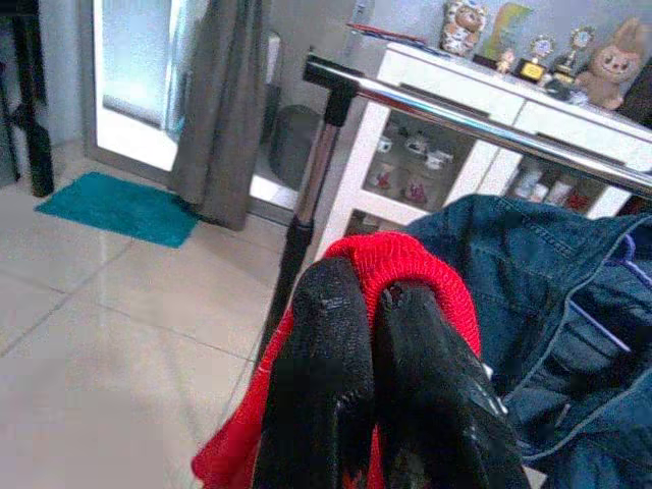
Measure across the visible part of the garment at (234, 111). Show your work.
True size ≈ 23.3 cm
Edge pixels: (187, 103), (261, 116)
Apparent size = √((261 − 187)² + (116 − 103)²) = 75 px
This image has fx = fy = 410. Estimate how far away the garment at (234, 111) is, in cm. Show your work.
Depth = focal length × true size ÷ apparent size = 410 × 23.3 ÷ 75 = 127.4 cm
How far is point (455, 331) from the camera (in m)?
0.070
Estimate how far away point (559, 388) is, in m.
0.473
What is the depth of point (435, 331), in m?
0.067
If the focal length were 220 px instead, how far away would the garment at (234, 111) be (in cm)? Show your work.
Depth = focal length × true size ÷ apparent size = 220 × 23.3 ÷ 75 = 68.3 cm
